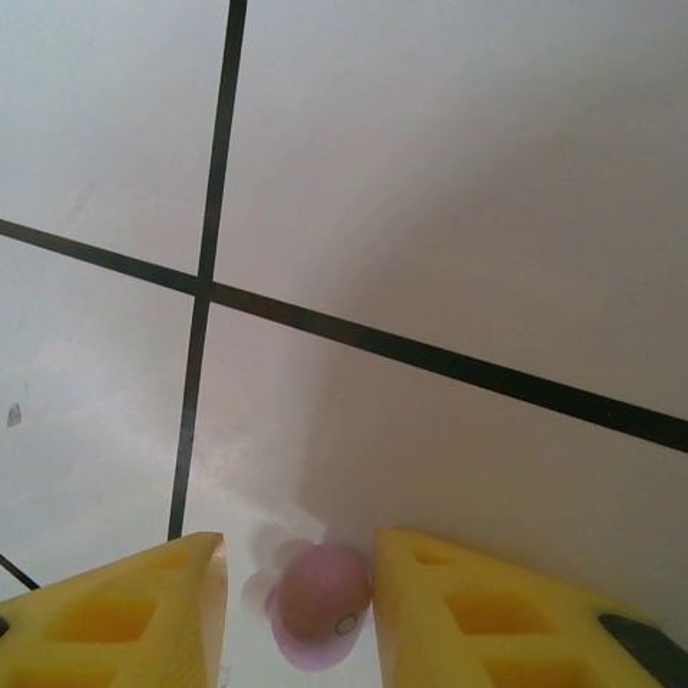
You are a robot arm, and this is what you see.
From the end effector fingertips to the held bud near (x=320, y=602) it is 0.007 metres.
